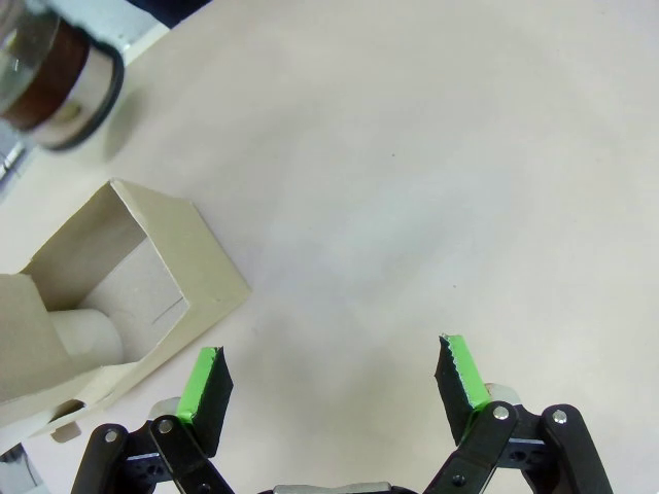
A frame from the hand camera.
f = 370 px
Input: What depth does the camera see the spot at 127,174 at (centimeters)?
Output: 27.3 cm
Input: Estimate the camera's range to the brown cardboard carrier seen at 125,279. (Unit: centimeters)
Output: 26.5 cm
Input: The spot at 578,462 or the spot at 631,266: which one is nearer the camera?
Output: the spot at 578,462
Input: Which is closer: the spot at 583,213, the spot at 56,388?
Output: the spot at 56,388
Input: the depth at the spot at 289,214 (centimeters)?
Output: 25.0 cm
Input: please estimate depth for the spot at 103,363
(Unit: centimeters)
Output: 23.3 cm
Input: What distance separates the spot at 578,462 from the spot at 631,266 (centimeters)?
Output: 22.2 cm
